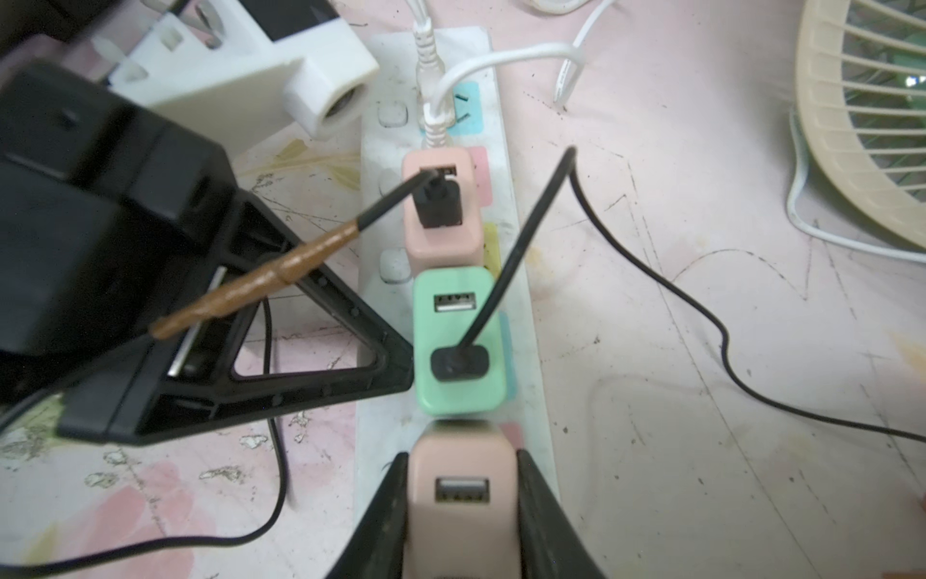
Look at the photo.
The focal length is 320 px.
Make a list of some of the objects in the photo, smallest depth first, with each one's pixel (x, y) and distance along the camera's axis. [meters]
green usb charger: [446, 301], 0.098 m
white power strip: [387, 426], 0.129 m
white cable: [802, 157], 0.191 m

